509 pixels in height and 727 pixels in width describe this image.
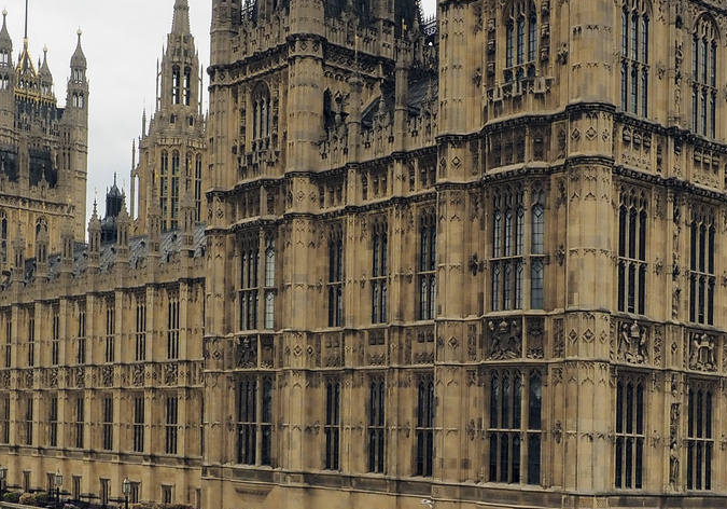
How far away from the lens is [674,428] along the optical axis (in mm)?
46120

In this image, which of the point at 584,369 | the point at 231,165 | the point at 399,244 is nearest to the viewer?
the point at 584,369

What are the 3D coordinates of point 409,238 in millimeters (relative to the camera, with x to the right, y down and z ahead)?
(1749, -600, 51924)

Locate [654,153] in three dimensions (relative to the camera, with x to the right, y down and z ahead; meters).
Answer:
(9.77, -3.39, 46.05)

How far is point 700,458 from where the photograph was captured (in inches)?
1860

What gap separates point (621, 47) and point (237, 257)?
2190cm

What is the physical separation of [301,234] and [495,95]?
39.6ft

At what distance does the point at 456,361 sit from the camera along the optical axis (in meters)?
47.9

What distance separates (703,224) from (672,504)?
31.8 ft

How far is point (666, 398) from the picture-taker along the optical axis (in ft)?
150

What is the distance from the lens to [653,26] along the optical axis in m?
46.5

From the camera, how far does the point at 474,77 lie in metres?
49.1

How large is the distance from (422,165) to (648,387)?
40.0 feet

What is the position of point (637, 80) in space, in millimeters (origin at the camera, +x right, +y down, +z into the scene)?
(9184, -5844, 45950)

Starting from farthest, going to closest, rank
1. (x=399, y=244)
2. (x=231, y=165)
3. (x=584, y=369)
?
(x=231, y=165)
(x=399, y=244)
(x=584, y=369)

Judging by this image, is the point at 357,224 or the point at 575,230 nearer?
the point at 575,230

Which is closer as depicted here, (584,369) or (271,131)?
(584,369)

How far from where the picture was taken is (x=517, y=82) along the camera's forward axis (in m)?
47.0

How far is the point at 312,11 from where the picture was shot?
188 feet

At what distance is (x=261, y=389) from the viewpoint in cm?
5860

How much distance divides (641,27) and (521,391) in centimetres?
1291

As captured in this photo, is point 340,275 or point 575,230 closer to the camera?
point 575,230

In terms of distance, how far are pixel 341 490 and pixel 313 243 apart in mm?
10059
